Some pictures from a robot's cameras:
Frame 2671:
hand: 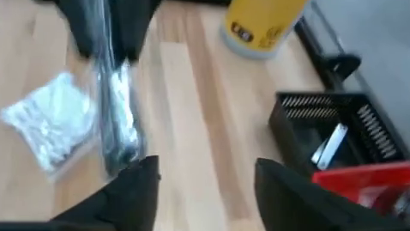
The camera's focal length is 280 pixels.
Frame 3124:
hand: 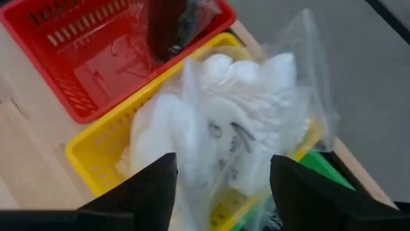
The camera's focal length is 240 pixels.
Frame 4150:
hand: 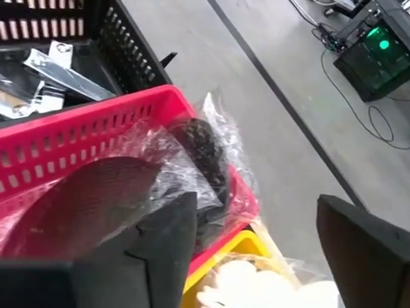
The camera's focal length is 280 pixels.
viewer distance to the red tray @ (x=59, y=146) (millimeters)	177
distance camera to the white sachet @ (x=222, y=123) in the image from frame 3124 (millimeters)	149
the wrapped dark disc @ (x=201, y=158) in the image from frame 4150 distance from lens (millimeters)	174
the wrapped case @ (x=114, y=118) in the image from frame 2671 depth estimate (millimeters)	95
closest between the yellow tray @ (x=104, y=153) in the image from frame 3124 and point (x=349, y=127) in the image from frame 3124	yellow tray @ (x=104, y=153) in the image from frame 3124
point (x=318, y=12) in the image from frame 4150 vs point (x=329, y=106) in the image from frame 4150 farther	point (x=318, y=12) in the image from frame 4150
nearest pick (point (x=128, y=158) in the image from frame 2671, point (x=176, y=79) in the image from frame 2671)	point (x=128, y=158) in the image from frame 2671
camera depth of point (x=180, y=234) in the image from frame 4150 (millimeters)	83
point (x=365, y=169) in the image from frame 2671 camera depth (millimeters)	330
